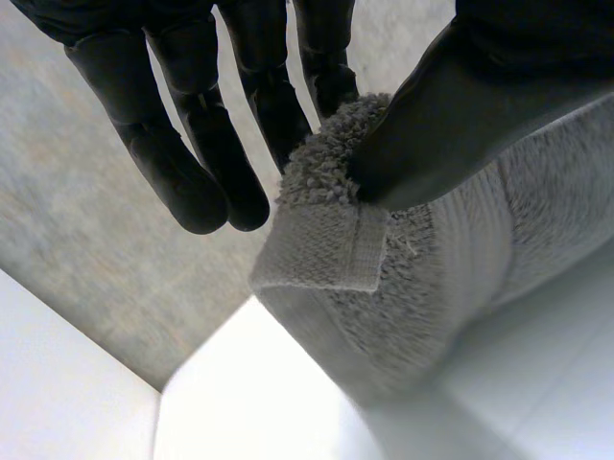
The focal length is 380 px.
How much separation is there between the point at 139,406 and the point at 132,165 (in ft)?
1.283

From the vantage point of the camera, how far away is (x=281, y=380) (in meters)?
0.429

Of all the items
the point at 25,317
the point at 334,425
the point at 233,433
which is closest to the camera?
the point at 334,425

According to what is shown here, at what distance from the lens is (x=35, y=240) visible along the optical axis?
0.600 m

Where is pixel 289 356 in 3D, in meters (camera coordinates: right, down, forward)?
(-0.023, 0.150, 0.455)

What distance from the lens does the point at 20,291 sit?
58.0 cm

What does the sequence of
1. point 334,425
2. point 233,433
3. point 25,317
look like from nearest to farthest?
point 334,425
point 233,433
point 25,317

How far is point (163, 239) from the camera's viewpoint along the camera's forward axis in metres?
0.659

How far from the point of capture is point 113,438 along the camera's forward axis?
49.2cm

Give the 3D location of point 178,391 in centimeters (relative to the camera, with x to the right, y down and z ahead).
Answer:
(-21.2, 26.0, 61.5)

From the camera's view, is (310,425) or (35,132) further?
(35,132)

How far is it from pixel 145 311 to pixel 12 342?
7.93 inches

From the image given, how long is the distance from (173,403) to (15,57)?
581 millimetres

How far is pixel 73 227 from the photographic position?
24.15 inches

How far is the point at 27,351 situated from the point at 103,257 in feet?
0.596

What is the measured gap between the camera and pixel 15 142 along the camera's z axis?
1.886 ft

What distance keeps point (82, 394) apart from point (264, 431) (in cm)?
29.5

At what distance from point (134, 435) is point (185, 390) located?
0.300ft

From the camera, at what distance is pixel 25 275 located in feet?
1.966

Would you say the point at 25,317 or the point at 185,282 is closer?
the point at 25,317

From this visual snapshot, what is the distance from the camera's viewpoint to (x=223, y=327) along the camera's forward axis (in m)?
0.693

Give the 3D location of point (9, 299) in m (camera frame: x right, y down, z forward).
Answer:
(-0.436, 0.097, 0.545)

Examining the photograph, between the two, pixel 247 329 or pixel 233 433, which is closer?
pixel 233 433
